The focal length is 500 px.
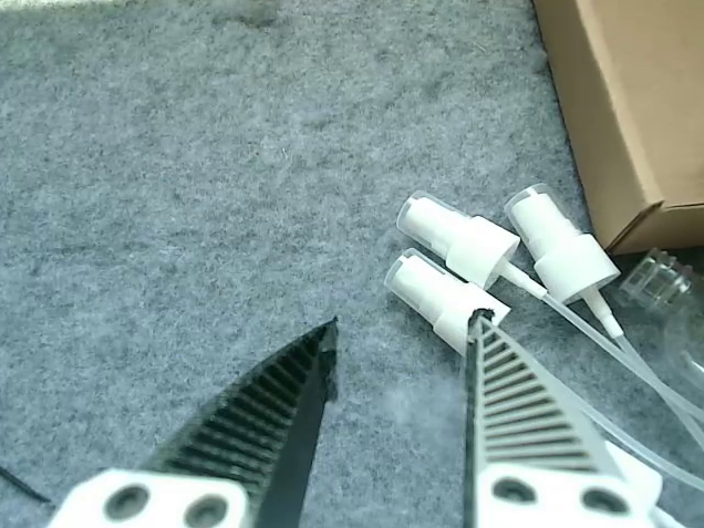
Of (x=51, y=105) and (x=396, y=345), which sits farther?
(x=51, y=105)

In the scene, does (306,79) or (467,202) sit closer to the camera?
(467,202)

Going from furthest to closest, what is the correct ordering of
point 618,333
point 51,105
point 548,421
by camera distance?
point 51,105, point 618,333, point 548,421

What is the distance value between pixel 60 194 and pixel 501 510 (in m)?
0.23

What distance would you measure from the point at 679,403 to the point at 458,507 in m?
0.08

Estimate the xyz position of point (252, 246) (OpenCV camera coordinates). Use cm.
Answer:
(-4.1, -0.7, 20.5)

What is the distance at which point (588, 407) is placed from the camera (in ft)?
0.55

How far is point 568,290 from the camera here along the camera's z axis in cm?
16.2

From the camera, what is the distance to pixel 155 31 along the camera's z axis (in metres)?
0.25

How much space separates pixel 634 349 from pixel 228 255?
15.5cm

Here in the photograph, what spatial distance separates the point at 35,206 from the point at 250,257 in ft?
0.35

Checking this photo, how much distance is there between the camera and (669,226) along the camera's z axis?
0.15m

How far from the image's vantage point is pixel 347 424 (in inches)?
7.00

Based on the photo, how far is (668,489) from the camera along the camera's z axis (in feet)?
0.52

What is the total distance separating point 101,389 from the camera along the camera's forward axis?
19.5 centimetres

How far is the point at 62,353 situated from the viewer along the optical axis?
202 mm

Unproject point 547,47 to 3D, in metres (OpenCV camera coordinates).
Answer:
(0.082, -0.091, 0.211)

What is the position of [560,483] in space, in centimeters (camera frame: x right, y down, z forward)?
(3.0, 3.1, 7.2)

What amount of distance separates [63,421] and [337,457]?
0.11 m

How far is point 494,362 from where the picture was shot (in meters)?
0.11

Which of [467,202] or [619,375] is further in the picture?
[467,202]

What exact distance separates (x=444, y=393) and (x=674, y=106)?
12.0cm

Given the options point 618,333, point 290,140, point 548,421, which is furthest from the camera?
point 290,140
